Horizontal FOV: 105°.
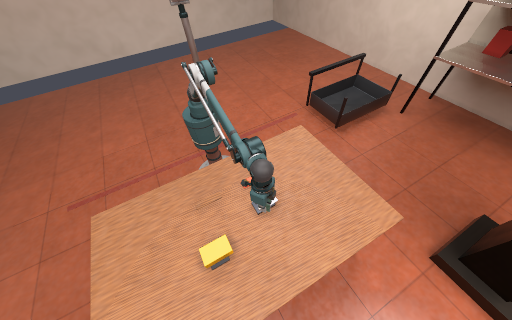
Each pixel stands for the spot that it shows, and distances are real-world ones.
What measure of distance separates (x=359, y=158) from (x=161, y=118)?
3024 millimetres

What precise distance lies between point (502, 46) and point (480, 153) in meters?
1.199

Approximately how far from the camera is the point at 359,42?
397.6 centimetres

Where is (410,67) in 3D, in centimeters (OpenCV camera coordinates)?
(263.6, -157.8, 336.9)

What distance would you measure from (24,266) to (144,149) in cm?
161.1

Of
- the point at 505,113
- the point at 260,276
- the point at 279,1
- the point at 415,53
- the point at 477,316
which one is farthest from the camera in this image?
the point at 279,1

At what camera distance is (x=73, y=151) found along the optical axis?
285.9 cm

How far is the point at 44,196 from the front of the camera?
238.6 cm

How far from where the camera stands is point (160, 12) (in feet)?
15.451

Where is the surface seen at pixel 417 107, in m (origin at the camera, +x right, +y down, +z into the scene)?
(2.495, -0.811, 3.051)

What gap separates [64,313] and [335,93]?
13.354 ft

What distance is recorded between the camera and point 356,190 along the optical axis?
1.308 metres

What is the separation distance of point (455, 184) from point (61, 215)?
14.407ft

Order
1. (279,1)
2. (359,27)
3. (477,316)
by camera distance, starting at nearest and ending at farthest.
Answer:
(477,316), (359,27), (279,1)

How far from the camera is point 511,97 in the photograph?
2.519 metres

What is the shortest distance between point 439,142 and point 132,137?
14.038 ft

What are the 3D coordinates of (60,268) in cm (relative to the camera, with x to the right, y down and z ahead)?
(-183.7, 101.9, 185.5)

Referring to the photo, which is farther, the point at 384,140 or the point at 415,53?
the point at 415,53

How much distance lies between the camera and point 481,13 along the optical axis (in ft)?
8.058

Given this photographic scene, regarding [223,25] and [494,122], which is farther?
[223,25]

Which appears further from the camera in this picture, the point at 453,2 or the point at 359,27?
the point at 359,27

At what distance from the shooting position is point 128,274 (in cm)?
106.4

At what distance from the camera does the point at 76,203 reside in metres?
2.292
